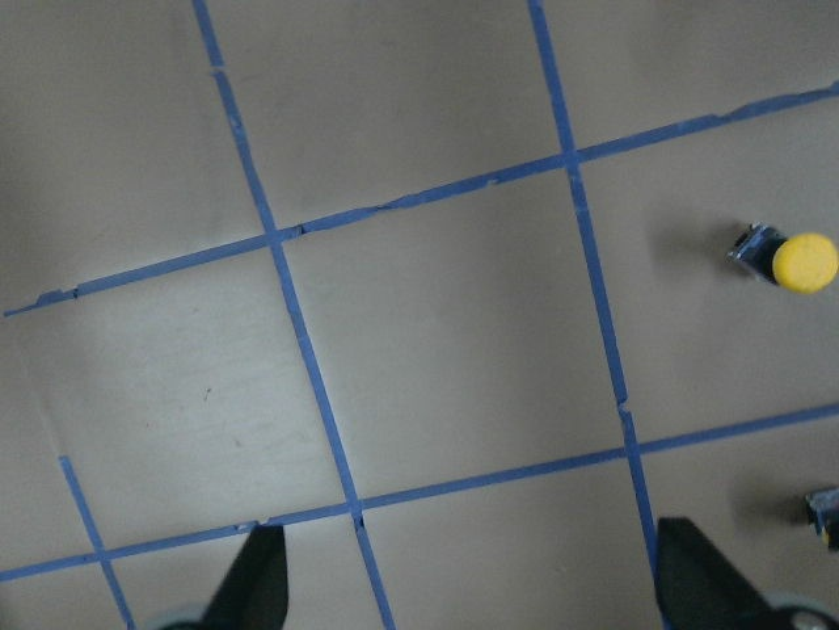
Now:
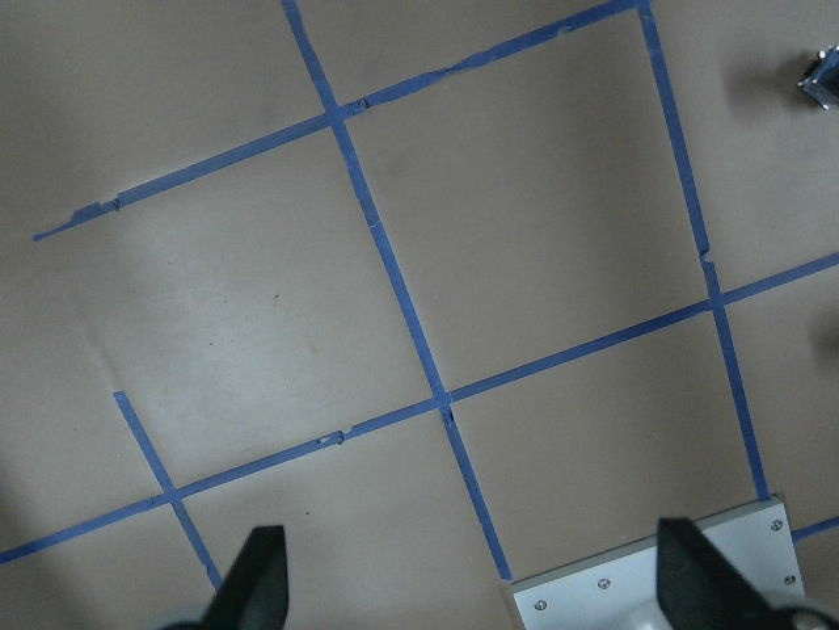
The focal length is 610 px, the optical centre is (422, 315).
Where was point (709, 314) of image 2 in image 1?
[624, 461]
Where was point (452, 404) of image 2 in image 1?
[364, 512]
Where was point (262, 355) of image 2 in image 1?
[192, 442]
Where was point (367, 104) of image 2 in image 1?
[303, 230]
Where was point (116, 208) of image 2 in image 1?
[75, 296]
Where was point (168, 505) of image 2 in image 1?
[98, 564]
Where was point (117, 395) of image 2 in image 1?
[62, 459]
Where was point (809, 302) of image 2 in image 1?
[729, 464]
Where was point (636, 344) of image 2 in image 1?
[547, 481]
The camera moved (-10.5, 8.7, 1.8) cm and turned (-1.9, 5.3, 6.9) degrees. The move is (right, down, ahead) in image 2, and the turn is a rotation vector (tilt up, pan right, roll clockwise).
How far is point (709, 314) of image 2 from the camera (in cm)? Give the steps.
In image 1: (624, 461)
Lens distortion: small
With the camera's turn undone = (624, 461) rotated by (1.9, -5.3, -6.9) degrees = (576, 415)
Disparity in x = 576 - 709 = -133 px
Pixels from centre = 576 - 422 = 154 px
Depth = (focal length × move right - pixels from centre × move ahead) / disparity = (610 × (-10.5) - 154 × 1.8) / (-133) = (-6405 - 277.2) / (-133) = -6682.2 / (-133) = 50.2 cm
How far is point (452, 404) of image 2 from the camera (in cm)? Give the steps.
In image 1: (364, 512)
Lens distortion: small
With the camera's turn undone = (364, 512) rotated by (1.9, -5.3, -6.9) degrees = (330, 501)
Disparity in x = 330 - 452 = -122 px
Pixels from centre = 330 - 422 = -92 px
Depth = (focal length × move right - pixels from centre × move ahead) / disparity = (610 × (-10.5) - (-92) × 1.8) / (-122) = (-6405 - (-165.6)) / (-122) = -6239.4 / (-122) = 51.1 cm
